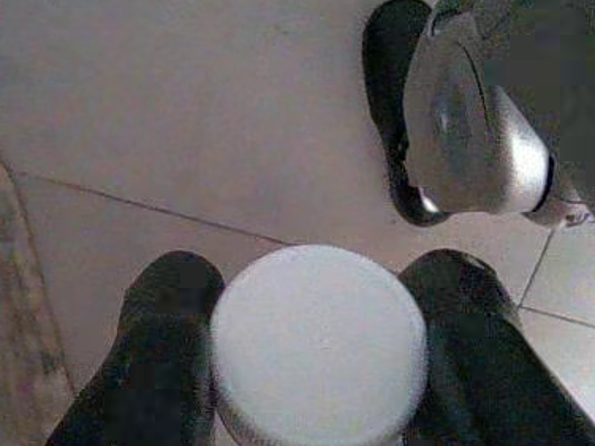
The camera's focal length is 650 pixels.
[INFO] depth of the surface at <339, 432> (cm): 7.3
[INFO] the surface at <30, 26> depth value (cm): 57.0
[INFO] true distance the surface at <265, 287> to the surface at <192, 147> (cm): 52.3
[INFO] nearer to lens (the surface at <127, 97> / the surface at <128, 380>): surface at <128, 380>
[INFO] true distance the surface at <127, 97> to the surface at <432, 416> (cm): 55.3
[INFO] direct distance the surface at <339, 432>–the surface at <30, 26> (cm): 58.9
[INFO] the surface at <432, 416> depth from viewpoint (cm): 7.5
